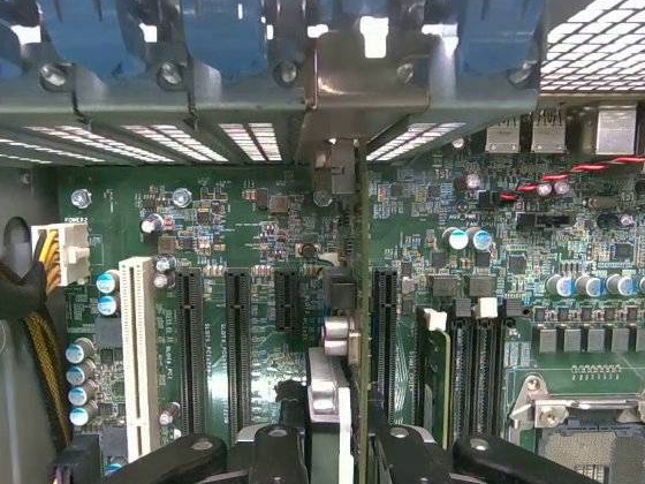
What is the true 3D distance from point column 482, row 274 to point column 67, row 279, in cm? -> Around 16.7 centimeters.
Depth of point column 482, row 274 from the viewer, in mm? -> Around 197 millimeters.
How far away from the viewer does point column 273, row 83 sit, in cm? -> Around 8.0 centimeters.
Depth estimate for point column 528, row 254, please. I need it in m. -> Around 0.197 meters.
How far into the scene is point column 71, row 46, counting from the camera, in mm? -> Around 66 millimeters.
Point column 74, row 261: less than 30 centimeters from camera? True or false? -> True.
